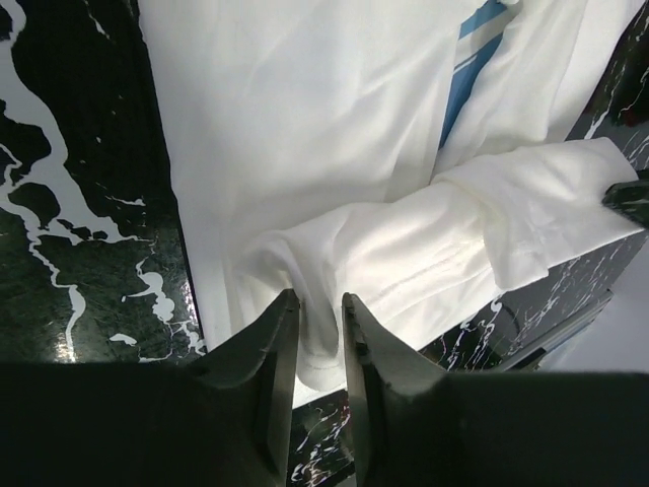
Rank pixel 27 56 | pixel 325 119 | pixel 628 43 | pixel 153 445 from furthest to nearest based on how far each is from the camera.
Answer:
1. pixel 628 43
2. pixel 325 119
3. pixel 27 56
4. pixel 153 445

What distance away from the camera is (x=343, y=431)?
1.185 ft

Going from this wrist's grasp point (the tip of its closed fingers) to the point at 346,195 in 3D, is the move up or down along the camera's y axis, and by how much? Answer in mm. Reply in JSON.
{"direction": "up", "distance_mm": 42}

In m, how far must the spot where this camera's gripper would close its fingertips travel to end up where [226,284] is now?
0.043

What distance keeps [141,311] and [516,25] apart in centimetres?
18.4

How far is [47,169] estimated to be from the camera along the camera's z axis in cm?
10.7

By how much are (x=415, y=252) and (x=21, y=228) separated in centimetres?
14.5

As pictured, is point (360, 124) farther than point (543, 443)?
Yes

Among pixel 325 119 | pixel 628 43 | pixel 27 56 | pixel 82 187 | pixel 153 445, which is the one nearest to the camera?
pixel 153 445

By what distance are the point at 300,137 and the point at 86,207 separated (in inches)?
2.85

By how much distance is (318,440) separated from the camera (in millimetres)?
341

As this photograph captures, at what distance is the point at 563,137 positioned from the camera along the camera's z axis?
9.15 inches

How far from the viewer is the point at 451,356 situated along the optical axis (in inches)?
16.08

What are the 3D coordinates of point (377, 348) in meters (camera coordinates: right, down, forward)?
(0.012, 0.023, 0.088)

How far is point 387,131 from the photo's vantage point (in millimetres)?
160

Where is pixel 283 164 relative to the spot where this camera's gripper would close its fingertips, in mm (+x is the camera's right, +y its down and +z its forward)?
(-14, -49, -5)

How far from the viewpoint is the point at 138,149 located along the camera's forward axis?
0.118 meters

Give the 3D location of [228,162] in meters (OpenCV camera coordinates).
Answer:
(-0.032, -0.028, 0.131)

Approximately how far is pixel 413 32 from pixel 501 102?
68mm

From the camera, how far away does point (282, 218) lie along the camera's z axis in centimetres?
15.9

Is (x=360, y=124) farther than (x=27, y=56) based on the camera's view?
Yes

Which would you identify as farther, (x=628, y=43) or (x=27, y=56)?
(x=628, y=43)

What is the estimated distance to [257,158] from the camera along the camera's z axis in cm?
13.6

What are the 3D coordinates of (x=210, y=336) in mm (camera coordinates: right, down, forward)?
(-53, 41, 182)

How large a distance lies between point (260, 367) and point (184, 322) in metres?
0.107

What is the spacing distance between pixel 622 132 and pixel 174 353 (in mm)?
357

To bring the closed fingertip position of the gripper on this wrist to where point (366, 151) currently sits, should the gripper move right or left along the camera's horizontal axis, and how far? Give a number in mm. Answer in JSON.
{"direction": "right", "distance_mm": 18}
